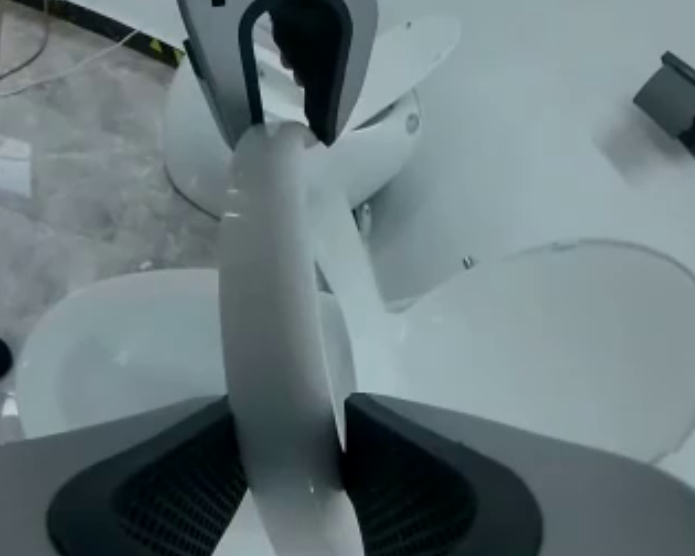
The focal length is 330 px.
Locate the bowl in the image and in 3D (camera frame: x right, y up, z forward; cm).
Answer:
(109, 338), at (-25.6, -7.4, 30.8)

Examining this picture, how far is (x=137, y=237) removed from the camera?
2.536 feet

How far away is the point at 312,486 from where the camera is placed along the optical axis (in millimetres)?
106

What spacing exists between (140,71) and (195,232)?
82.5 cm

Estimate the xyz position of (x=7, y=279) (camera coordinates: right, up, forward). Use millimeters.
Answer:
(-727, -28, 505)

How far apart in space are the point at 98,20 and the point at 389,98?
52.64 inches

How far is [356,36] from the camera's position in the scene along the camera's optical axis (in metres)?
0.15

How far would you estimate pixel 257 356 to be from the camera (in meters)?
0.10

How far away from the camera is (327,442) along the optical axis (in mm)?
107

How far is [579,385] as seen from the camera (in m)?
0.37

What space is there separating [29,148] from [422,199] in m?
1.22

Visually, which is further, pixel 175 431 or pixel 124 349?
pixel 124 349

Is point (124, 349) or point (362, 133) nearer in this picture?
point (124, 349)

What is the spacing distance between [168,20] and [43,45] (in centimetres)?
53.7

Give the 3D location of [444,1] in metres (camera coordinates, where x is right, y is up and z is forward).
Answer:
(0.459, 1.162, 1.132)

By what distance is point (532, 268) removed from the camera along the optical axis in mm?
456

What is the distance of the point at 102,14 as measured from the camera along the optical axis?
2.959ft

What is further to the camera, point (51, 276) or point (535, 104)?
point (535, 104)
